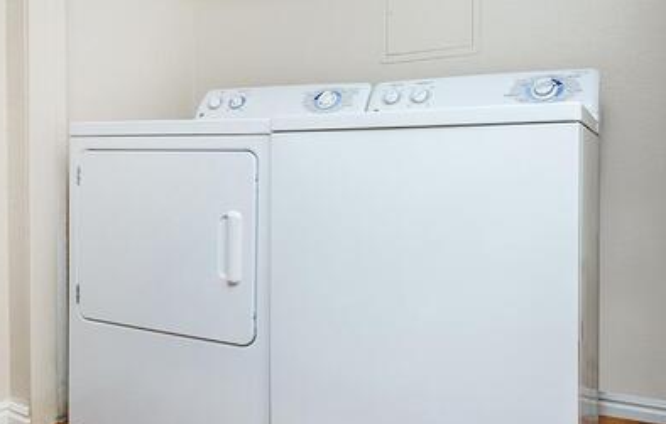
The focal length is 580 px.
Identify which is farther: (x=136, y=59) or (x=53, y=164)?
(x=136, y=59)

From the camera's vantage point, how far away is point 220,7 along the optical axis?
7.71ft

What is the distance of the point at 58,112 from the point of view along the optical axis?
183 cm

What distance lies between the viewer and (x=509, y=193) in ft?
3.77

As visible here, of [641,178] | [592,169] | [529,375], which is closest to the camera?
[529,375]

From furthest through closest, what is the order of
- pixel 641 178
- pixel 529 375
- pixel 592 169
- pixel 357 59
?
pixel 357 59 → pixel 641 178 → pixel 592 169 → pixel 529 375

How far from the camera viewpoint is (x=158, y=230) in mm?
1646

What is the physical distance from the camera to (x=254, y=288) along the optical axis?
4.95 feet

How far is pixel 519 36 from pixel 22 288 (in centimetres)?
170

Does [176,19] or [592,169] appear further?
[176,19]

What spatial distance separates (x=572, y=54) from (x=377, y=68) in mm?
658

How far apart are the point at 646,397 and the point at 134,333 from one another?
1.49m

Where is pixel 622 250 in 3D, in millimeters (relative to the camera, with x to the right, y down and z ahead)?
(871, 116, 1702)

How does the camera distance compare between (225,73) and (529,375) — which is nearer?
(529,375)

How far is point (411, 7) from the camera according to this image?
1.94m

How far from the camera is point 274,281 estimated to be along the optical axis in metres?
1.46

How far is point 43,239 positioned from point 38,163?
0.23m

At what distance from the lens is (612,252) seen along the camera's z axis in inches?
67.6

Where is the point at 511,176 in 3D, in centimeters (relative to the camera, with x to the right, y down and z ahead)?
(36, -7, 115)

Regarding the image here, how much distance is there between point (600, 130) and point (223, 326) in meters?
1.22

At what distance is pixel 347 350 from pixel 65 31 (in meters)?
1.31

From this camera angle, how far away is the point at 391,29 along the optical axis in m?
1.99

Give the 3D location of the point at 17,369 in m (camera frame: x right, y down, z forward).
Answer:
(-0.94, 0.46, 1.88)
